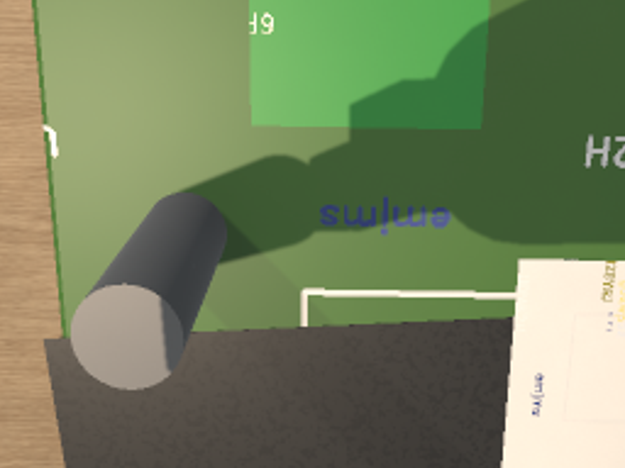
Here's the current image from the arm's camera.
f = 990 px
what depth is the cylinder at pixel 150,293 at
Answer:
21.5 cm
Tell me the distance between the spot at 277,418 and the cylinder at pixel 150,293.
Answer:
11.7 cm
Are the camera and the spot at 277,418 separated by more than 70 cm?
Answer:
nope
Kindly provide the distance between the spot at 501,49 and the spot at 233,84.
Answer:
7.8 cm
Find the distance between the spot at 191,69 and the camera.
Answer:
29.1 cm
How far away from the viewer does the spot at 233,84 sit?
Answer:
29.2 cm
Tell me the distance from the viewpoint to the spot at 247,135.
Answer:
29.6 cm
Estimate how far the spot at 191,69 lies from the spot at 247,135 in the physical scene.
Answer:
2.4 cm
